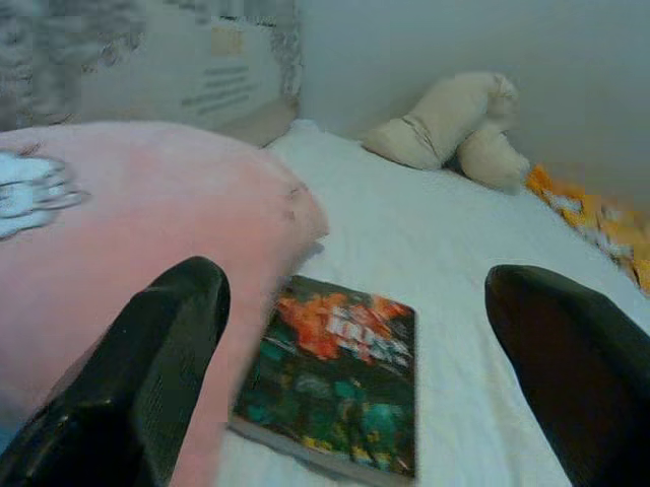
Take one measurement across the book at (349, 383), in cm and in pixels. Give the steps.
True span ≈ 13.7 cm
Endpoints: (259, 353), (415, 405)
Apparent span = √((415 - 259)² + (405 - 353)²) = 164 px
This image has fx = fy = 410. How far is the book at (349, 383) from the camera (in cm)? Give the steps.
Depth = focal length · true span / apparent span = 410 · 13.7 / 164 = 34.2 cm
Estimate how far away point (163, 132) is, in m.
0.39
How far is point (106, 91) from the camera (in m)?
0.44
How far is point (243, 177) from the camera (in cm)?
38.6
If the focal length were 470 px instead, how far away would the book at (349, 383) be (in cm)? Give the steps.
Depth = focal length · true span / apparent span = 470 · 13.7 / 164 = 39.3 cm
